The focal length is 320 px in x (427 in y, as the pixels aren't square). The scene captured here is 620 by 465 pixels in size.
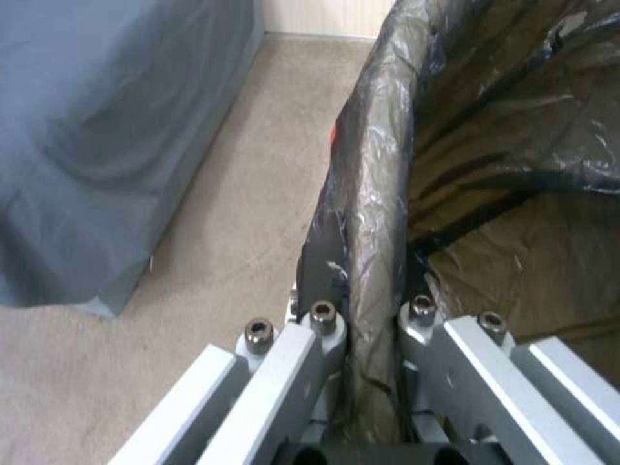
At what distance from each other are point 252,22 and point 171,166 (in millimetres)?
425

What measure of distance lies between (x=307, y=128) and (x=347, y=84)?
168mm

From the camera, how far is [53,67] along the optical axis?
1.350ft

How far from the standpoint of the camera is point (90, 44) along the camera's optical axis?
0.437 m

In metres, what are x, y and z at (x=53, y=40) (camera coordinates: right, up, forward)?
(-0.374, 0.214, 0.453)

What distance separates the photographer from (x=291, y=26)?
3.213ft

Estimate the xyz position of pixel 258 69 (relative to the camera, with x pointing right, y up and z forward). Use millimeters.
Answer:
(-157, 368, 925)

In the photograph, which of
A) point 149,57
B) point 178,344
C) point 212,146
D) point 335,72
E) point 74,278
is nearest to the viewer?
point 74,278

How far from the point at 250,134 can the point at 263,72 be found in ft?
0.694

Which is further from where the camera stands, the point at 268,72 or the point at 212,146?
the point at 268,72

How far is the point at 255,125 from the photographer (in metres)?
0.801

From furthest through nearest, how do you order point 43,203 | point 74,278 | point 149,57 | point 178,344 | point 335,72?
point 335,72 > point 178,344 > point 149,57 > point 74,278 > point 43,203

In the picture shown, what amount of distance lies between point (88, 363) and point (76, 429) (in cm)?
8.0

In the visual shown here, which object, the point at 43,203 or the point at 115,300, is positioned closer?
the point at 43,203

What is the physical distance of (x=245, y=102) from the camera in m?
0.853

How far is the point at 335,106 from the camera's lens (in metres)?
0.809

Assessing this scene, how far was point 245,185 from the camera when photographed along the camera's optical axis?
0.704 metres

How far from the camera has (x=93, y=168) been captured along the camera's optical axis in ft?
1.357

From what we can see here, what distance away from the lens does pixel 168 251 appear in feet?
2.084

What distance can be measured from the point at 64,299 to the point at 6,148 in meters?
0.164

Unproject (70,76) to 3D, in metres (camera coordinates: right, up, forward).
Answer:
(-0.310, 0.155, 0.401)

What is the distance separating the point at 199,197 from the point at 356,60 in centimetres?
53.0

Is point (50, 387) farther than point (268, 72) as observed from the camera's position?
No
